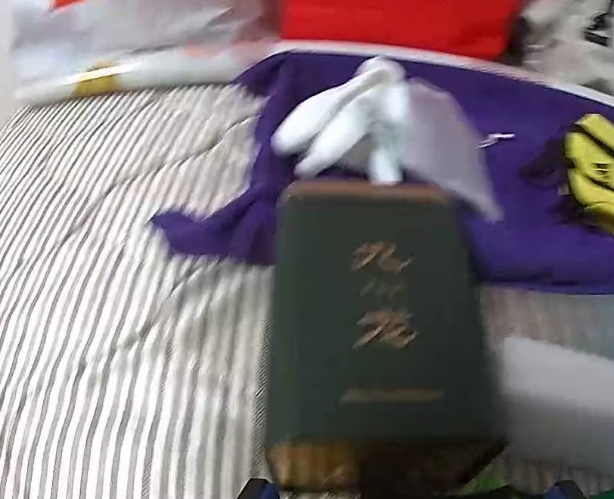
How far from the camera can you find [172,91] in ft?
1.313

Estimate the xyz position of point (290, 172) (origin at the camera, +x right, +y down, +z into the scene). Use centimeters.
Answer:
(-1.1, -4.6, 27.4)

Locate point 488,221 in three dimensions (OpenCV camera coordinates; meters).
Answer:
(0.092, -0.017, 0.229)

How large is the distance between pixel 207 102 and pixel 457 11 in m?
0.250

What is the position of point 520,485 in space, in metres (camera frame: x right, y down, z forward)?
(0.093, 0.102, 0.169)

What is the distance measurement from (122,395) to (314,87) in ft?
0.877

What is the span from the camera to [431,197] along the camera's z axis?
20.3cm

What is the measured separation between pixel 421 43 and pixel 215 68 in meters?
0.203

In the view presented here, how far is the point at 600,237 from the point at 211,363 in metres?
0.221

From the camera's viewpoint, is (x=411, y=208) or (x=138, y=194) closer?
(x=411, y=208)

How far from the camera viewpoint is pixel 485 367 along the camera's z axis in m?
0.142

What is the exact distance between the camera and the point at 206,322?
231 mm

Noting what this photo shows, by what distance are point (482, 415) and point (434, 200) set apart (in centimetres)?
10.2

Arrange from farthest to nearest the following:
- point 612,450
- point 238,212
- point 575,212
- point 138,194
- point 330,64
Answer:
1. point 330,64
2. point 138,194
3. point 575,212
4. point 238,212
5. point 612,450

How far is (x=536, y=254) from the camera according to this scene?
22.8 centimetres

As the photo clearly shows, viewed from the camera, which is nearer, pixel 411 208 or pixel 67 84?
pixel 411 208

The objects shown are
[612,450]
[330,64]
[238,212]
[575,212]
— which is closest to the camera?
[612,450]

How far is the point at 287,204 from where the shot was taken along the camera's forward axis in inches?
7.86

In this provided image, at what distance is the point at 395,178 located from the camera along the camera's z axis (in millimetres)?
252

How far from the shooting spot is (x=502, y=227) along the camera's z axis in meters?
0.228

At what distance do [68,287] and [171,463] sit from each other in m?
0.127

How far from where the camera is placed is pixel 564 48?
1.331 ft

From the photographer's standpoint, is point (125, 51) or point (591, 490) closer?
point (591, 490)
